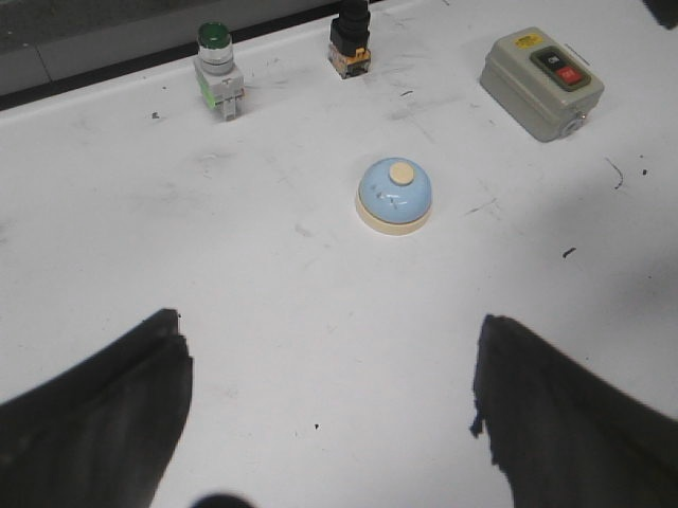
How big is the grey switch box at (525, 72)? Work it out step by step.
Physical size: about 10.9 cm
Edge pixels: (493, 44), (583, 122)
Size in pixels = sqrt((583 - 493)^2 + (122 - 44)^2) = 119 px
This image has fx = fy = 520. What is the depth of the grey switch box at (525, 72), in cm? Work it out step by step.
Distance = focal length * physical size / size in pixels = 520 * 10.9 / 119 = 47.6 cm
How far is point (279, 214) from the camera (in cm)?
41.9
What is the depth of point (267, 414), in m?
0.335
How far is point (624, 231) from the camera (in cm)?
44.4
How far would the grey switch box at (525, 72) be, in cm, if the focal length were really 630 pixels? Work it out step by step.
Distance = focal length * physical size / size in pixels = 630 * 10.9 / 119 = 57.7 cm
